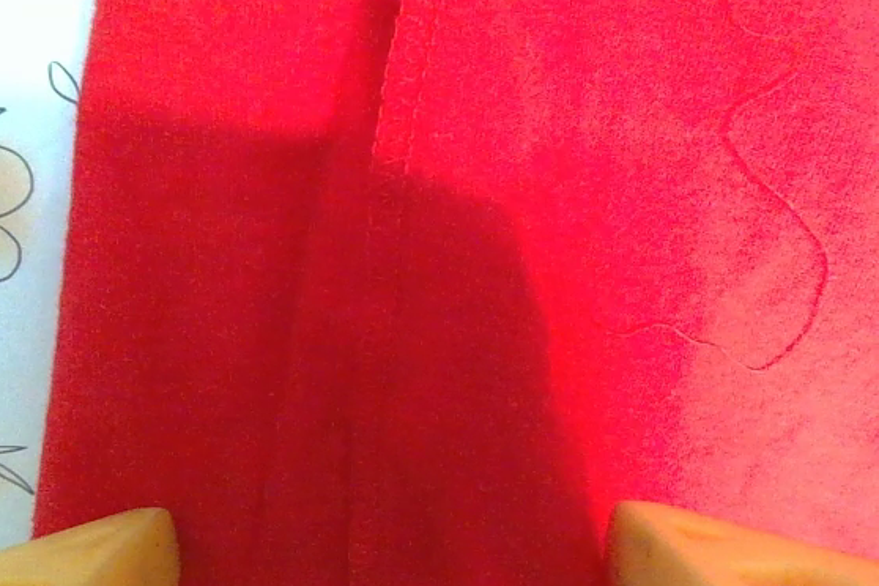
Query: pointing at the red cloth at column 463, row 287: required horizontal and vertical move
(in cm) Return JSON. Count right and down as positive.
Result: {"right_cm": 1.1, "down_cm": -3.4}
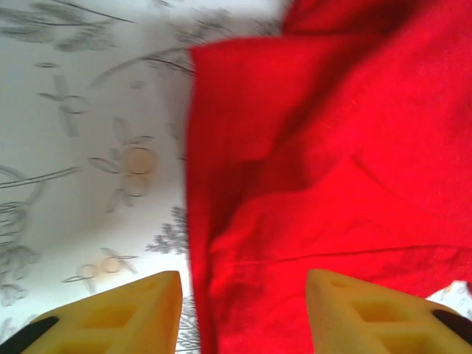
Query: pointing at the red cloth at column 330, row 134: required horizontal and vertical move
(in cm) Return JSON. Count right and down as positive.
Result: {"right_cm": 3.6, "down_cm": -3.6}
